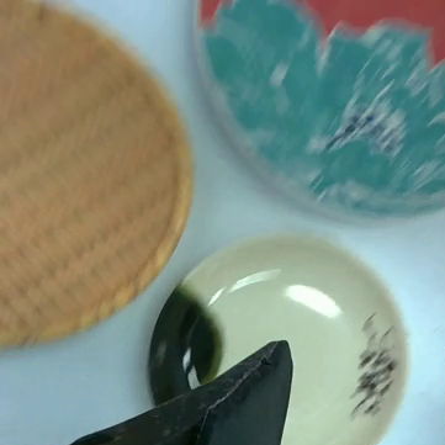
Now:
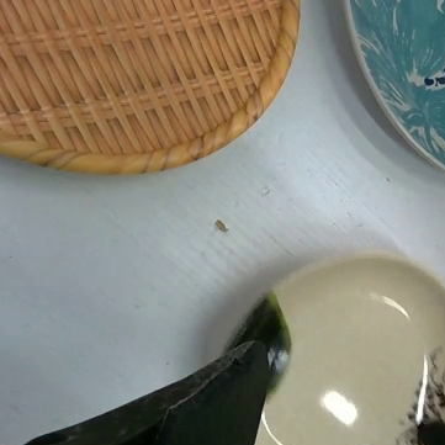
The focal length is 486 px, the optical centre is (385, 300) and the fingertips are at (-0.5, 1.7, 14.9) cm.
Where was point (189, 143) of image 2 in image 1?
[127, 284]
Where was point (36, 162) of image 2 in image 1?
[14, 346]
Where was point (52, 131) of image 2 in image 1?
[20, 318]
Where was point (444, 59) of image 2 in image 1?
[342, 114]
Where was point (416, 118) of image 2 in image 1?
[326, 181]
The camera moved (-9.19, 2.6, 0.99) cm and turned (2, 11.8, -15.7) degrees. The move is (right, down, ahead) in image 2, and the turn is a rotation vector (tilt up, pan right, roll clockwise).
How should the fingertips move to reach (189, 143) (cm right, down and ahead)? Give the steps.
Same point in image 1: (127, 284)
Lens distortion: small
With the camera's turn undone = (127, 284) rotated by (-2, -11.8, 15.7) degrees = (-2, 206)
Shift in x = -2 − 189 = -191 px
Pixels from centre = -2 − 385 = -387 px
Depth = (focal length × move right − pixels from centre × move ahead) ÷ shift = (486 × (-9.19) − (-387) × 0.99) ÷ (-191) = (-4466.34 − (-383.13)) ÷ (-191) = -4083.21 ÷ (-191) = 21.4 cm
Right of the camera = (x − centre x) × depth ÷ focal length = (189 − 385) × 21.4 ÷ 486 = -8.6 cm
Down from the camera = (y − centre y) × depth ÷ focal length = (143 − 300) × 21.4 ÷ 486 = -6.9 cm
Offset = (right, down, depth) − fingertips = (-8.6, -6.9, 21.4) − (-0.5, 1.7, 14.9) = (-8.1, -8.6, 6.5) cm
Is that point where the fingertips would close? no
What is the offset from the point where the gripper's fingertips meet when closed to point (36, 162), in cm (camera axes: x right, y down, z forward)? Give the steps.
Same point in image 1: (14, 346)
Lens distortion: small
With the camera's turn undone = (14, 346) rotated by (-2, -11.8, 15.7) degrees = (-177, 235)
Shift in x = -177 − 36 = -213 px
Pixels from centre = -177 − 385 = -562 px
Depth = (focal length × move right − pixels from centre × move ahead) ÷ shift = (486 × (-9.19) − (-562) × 0.99) ÷ (-213) = (-4466.34 − (-556.38)) ÷ (-213) = -3909.96 ÷ (-213) = 18.4 cm
Right of the camera ≈ -13.4 cm
Down from the camera ≈ -5.3 cm
Offset = (right, down, depth) − fingertips = (-13.4, -5.3, 18.4) − (-0.5, 1.7, 14.9) = (-12.9, -7.0, 3.5) cm
Is that point where the fingertips would close? no
